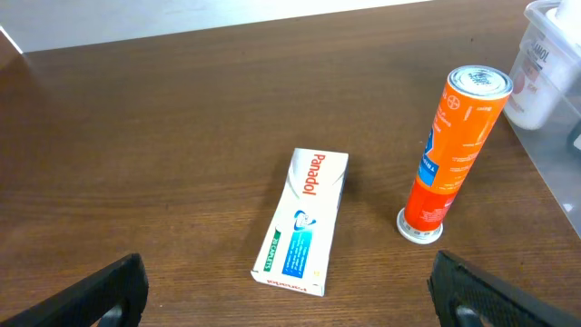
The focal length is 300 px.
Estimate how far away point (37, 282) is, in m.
0.246
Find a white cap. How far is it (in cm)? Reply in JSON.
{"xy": [422, 237], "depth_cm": 22.7}
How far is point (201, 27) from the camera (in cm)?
57.0
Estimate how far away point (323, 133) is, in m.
0.330
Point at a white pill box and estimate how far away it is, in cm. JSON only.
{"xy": [291, 263], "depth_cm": 20.3}
